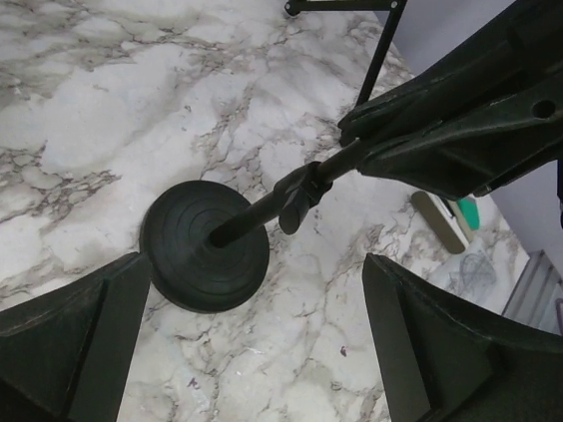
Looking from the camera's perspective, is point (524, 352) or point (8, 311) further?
point (8, 311)

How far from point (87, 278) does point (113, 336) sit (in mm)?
19

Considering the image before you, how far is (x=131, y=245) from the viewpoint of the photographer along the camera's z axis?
0.970 ft

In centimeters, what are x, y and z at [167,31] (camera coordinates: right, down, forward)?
(-11.7, -18.4, 39.6)

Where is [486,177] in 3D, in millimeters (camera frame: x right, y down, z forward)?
(107, -18, 205)

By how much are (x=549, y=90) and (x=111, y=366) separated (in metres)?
0.20

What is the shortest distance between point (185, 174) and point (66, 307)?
0.869 feet

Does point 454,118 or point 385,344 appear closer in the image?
point 385,344

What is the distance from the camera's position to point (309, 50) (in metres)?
0.53

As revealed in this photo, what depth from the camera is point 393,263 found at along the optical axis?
0.421 ft

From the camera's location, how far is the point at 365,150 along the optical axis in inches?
7.40

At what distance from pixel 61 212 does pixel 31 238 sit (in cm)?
2.7

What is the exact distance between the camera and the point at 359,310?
1.330ft

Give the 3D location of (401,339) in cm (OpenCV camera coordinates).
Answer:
(3.2, 3.5, 10.5)

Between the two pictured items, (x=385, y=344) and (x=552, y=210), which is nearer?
(x=385, y=344)

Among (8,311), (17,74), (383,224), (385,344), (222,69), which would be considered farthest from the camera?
(383,224)

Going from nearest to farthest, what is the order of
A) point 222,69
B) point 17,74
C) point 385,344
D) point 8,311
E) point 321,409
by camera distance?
1. point 8,311
2. point 385,344
3. point 17,74
4. point 321,409
5. point 222,69

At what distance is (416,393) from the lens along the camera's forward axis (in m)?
0.10

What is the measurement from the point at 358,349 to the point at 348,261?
3.56 inches

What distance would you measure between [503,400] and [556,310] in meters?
0.74

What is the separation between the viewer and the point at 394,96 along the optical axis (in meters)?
0.18

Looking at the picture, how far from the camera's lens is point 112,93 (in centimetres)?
33.4

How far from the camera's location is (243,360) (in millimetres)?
313
